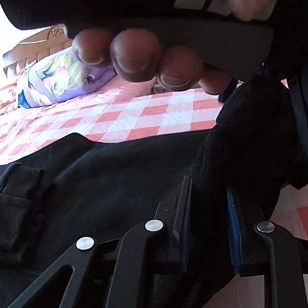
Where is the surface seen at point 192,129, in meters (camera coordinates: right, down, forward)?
(0.066, -0.043, 0.378)

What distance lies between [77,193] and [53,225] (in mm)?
54

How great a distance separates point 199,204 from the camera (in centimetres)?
11.2

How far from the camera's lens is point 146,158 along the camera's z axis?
0.283 m

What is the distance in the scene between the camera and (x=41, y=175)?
28.2cm

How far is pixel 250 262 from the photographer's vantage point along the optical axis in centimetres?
6.0

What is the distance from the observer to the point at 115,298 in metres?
0.049

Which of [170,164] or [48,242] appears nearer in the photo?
[48,242]

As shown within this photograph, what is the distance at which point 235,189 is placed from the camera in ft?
0.337

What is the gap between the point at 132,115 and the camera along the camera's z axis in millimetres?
508

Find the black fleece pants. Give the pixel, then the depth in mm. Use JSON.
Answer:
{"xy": [103, 178], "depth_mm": 280}

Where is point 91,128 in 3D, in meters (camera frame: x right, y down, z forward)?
(-0.145, -0.054, 0.495)

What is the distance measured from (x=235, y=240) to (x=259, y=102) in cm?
6.4

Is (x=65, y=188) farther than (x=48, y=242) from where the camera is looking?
Yes

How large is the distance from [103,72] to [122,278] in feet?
5.224

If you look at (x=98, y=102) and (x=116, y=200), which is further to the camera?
(x=98, y=102)

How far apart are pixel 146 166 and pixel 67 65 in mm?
1279

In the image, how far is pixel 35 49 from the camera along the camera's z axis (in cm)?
185.8
